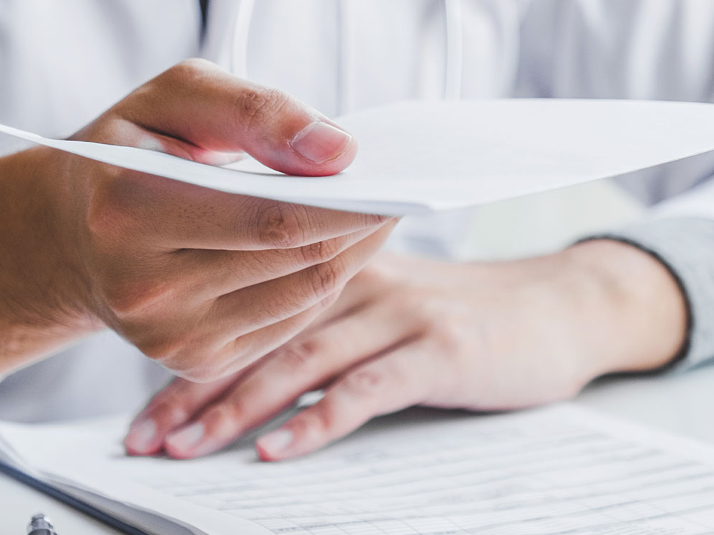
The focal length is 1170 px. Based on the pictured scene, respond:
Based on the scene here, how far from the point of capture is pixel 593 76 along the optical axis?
3.64ft

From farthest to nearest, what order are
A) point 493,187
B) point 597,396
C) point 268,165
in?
point 597,396
point 268,165
point 493,187

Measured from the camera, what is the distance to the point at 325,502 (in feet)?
1.90

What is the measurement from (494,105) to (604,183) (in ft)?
4.75

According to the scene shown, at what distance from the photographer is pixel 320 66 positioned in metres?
0.95

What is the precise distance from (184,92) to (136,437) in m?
0.26

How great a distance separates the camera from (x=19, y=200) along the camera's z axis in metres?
0.60

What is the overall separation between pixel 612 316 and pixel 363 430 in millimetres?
186

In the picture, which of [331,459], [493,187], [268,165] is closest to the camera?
[493,187]

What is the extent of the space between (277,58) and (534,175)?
55 centimetres

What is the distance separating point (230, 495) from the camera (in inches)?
23.5

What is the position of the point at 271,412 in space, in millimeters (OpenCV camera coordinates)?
(-50, 87, 713)

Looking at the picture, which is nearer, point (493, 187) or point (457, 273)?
point (493, 187)

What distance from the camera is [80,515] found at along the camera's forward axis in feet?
2.02

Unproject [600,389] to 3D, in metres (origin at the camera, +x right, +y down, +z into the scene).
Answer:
(0.17, 0.08, 0.80)

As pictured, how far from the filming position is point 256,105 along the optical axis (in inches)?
18.6

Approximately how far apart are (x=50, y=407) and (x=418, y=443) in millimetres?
344

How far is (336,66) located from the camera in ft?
3.12

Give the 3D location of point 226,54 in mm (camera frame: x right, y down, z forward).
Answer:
(-96, -158, 884)

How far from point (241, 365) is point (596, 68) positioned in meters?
0.63

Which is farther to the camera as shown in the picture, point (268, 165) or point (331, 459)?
point (331, 459)

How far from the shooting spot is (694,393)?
78cm

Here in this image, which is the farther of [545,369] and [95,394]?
[95,394]
